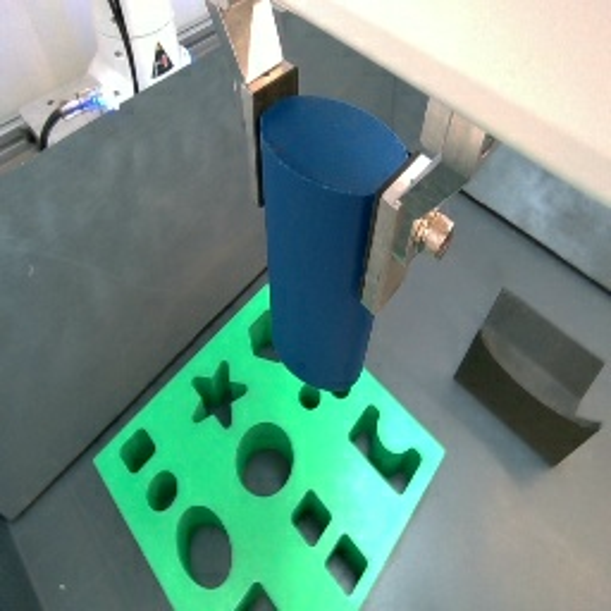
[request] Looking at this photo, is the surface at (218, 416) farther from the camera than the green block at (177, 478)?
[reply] yep
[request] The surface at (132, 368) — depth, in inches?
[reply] approx. 16.0 in
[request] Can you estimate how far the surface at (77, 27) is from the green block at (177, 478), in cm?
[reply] approx. 57.0 cm
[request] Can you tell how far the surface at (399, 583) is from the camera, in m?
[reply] approx. 0.335 m
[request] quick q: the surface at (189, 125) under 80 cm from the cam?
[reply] yep
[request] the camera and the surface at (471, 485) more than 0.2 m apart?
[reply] yep
